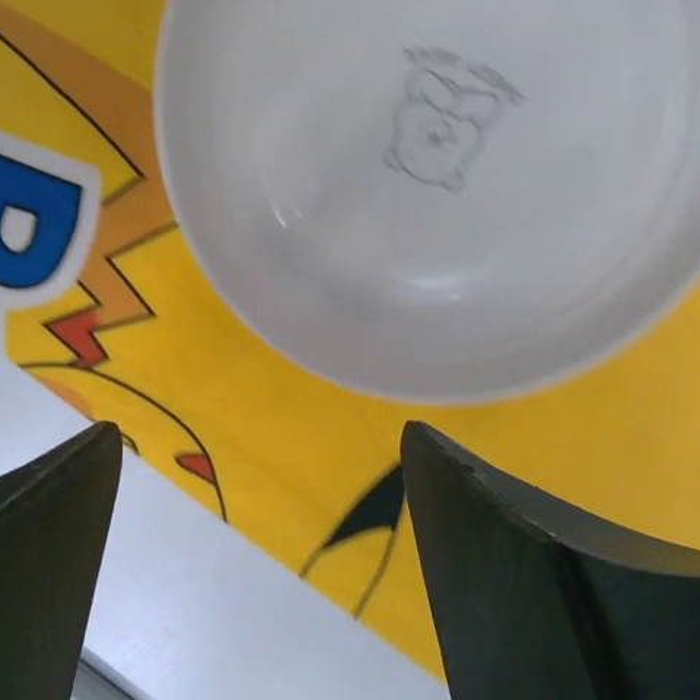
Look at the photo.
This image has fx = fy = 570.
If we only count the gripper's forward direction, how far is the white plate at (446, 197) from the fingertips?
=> About 10.0 centimetres.
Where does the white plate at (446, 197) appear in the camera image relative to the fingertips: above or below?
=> Above.
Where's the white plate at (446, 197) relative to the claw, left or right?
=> Right.
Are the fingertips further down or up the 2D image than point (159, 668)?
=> Up.
